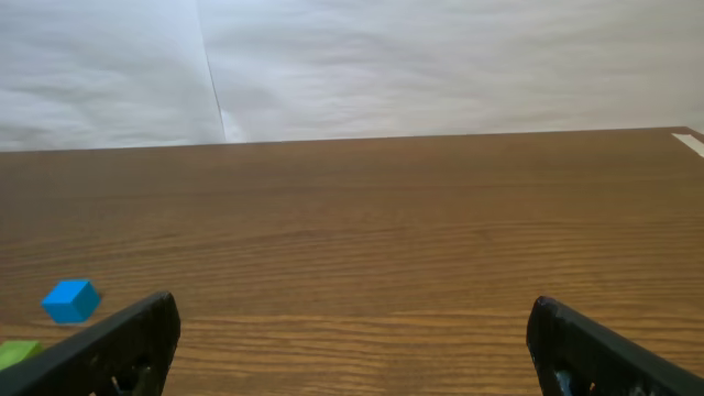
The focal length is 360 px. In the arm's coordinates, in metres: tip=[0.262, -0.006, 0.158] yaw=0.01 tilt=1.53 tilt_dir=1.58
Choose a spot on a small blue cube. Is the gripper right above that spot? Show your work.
Small blue cube: pixel (72, 301)
Going straight down, the gripper lands: below the picture
Error right in the picture ≈ -0.249 m
Error up in the picture ≈ 0.146 m
Picture right, in the arm's axes = (cos(yaw), sin(yaw)) = (cos(0.01), sin(0.01)) = (1.000, 0.010)
Picture up, in the arm's axes = (-sin(yaw), cos(yaw)) = (-0.010, 1.000)
Move = error right · picture right + error up · picture up = -0.249 · (1.000, 0.010) + 0.146 · (-0.010, 1.000) = (-0.250, 0.144) m
New position = tip + move = (0.262, -0.006) + (-0.250, 0.144) = (0.012, 0.138) m
Length of the move = √((-0.250)² + 0.144²) = 0.289 m
Lined up (within 0.02 m)? 0.289 ≥ 0.02, so no
